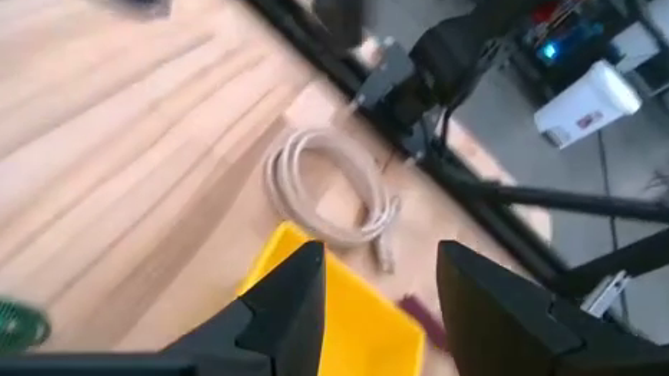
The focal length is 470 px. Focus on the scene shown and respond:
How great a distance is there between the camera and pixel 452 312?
0.094 metres

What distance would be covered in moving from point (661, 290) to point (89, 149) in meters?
4.044

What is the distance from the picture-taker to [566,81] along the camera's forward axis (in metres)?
3.749

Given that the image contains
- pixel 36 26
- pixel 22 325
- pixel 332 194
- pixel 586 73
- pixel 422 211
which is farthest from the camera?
pixel 586 73

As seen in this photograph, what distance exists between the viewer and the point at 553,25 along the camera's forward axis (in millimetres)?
3746

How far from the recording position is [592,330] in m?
0.064

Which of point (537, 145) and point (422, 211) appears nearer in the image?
point (422, 211)

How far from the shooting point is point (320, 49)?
2.024 ft

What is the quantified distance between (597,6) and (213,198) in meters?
4.029

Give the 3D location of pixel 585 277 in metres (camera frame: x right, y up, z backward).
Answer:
(0.360, -0.129, -0.659)

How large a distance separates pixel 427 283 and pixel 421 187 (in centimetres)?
14.5

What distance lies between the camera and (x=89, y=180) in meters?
0.357

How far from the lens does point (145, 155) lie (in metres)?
0.397

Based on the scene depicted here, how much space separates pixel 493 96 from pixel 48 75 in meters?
3.324

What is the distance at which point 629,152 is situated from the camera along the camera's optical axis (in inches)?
171.28

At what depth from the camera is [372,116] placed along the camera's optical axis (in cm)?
61.7

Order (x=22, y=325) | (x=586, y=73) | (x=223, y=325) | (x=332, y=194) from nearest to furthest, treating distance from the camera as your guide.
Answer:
(x=223, y=325) → (x=22, y=325) → (x=332, y=194) → (x=586, y=73)

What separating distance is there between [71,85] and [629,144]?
513.3 centimetres

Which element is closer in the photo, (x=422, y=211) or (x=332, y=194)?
(x=332, y=194)

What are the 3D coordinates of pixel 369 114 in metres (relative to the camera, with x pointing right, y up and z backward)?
(0.047, 0.098, -0.616)

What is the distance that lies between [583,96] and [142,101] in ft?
11.675

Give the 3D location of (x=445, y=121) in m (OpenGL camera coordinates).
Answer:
(0.159, 0.095, -0.660)

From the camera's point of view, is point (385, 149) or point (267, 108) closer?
point (267, 108)
